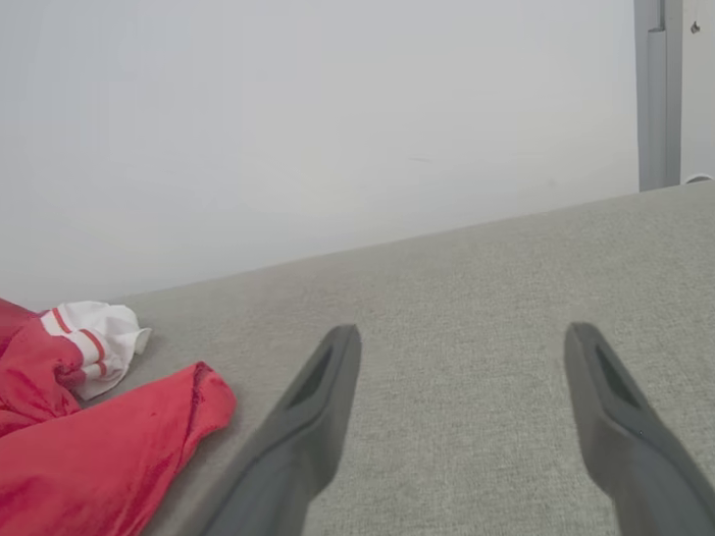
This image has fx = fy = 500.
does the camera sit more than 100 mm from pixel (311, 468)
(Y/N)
N
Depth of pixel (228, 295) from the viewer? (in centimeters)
44.5 cm
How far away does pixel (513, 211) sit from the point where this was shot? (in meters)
0.591 m
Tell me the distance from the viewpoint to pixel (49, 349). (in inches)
13.4 in
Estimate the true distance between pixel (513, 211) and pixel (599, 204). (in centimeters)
20.6 cm
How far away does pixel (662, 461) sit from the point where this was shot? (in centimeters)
6.7 cm
